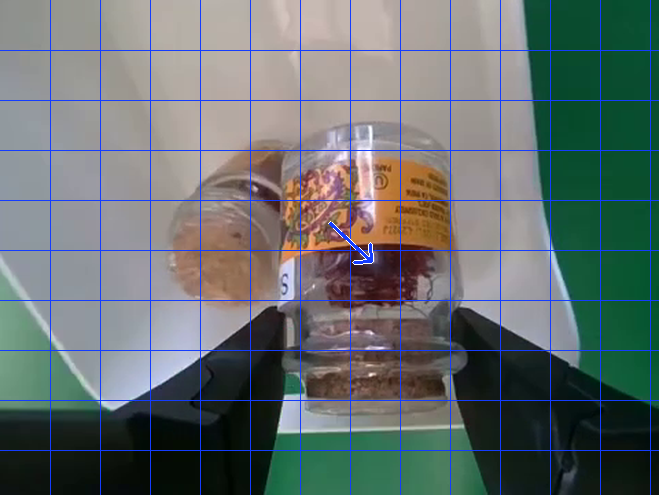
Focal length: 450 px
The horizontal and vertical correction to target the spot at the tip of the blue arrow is 0.2 cm to the left and 2.4 cm up.
